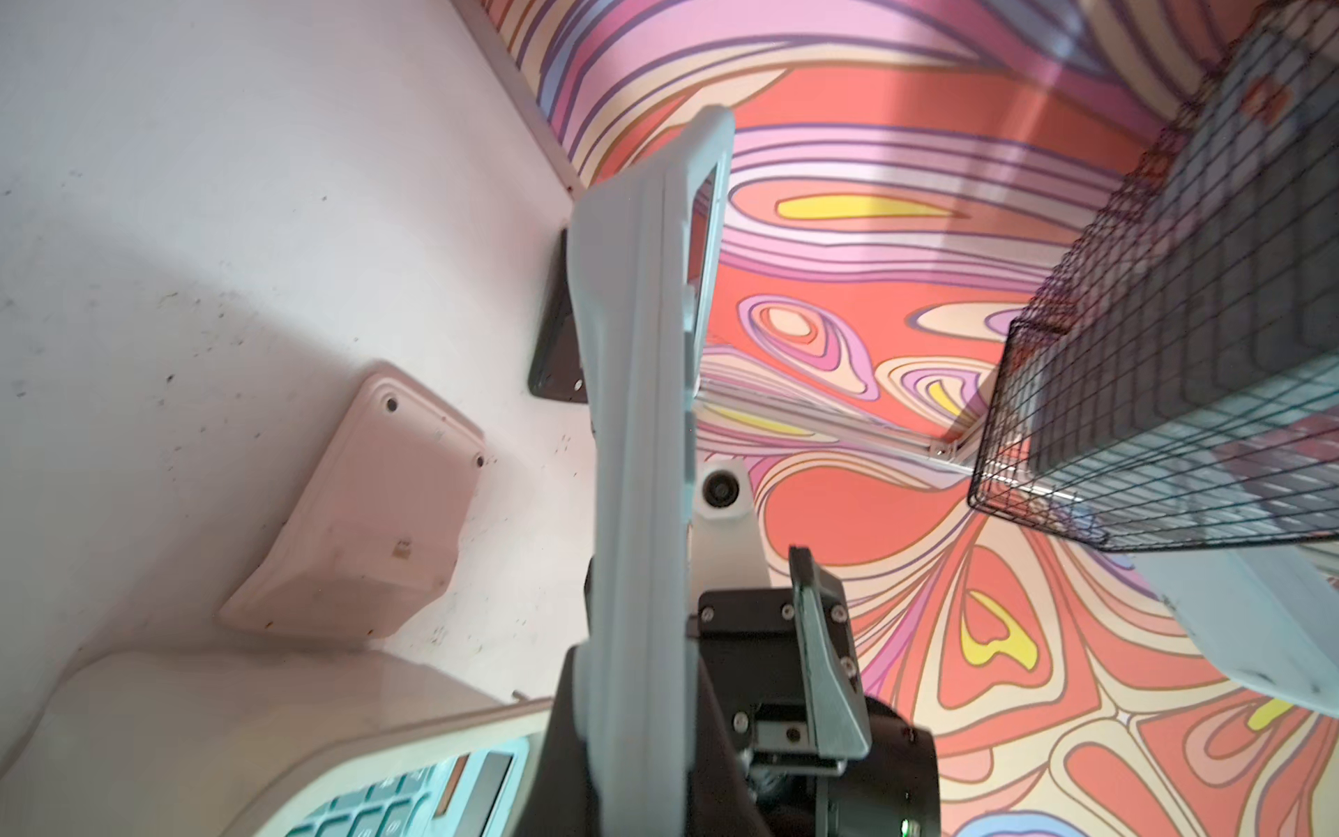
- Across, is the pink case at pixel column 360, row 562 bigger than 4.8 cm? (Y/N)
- Y
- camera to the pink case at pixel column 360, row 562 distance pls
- 26.7 cm
